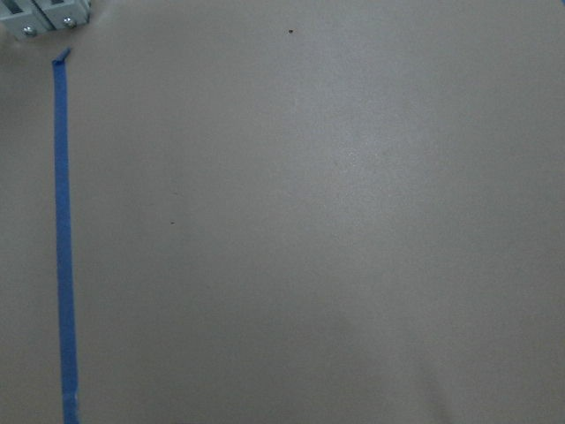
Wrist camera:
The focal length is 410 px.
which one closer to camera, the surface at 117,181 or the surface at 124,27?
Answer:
The surface at 117,181, it seems.
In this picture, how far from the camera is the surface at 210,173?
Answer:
Around 28.6 cm.
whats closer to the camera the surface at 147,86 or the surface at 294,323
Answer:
The closer one is the surface at 294,323.
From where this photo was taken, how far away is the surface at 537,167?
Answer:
The camera is 27.1 cm from the surface at 537,167.
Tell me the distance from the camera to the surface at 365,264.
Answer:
It's 25.7 cm away.
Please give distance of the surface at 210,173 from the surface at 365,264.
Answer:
Best guess: 12.2 cm.
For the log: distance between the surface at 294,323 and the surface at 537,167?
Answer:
They're about 19.1 cm apart.
